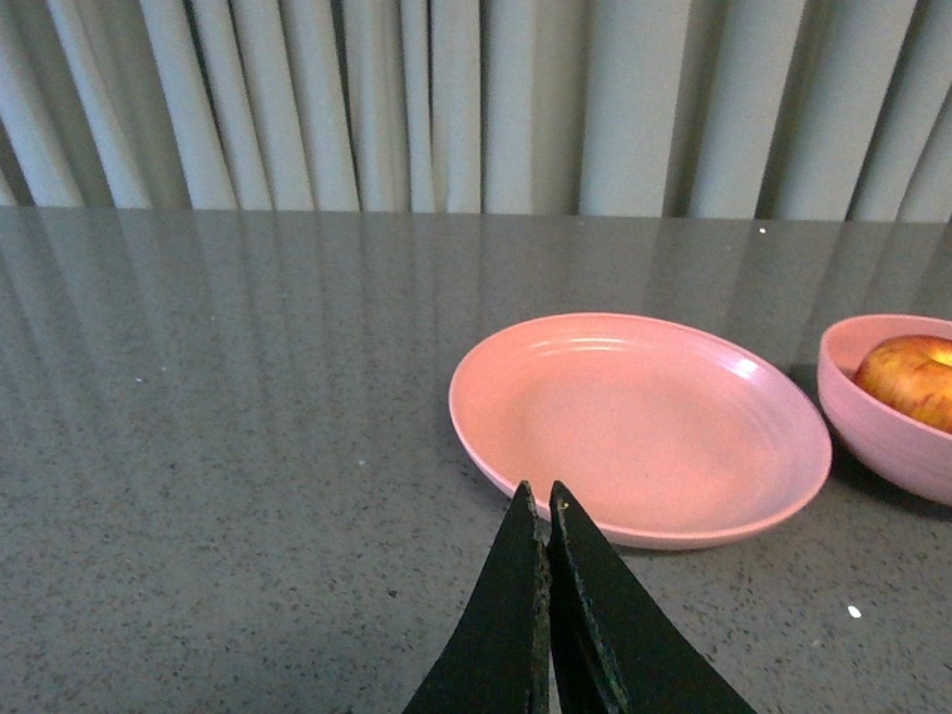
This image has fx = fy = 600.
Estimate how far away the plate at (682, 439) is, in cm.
29.5
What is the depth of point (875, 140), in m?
0.649
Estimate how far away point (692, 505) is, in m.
0.286
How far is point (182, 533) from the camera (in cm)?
26.9
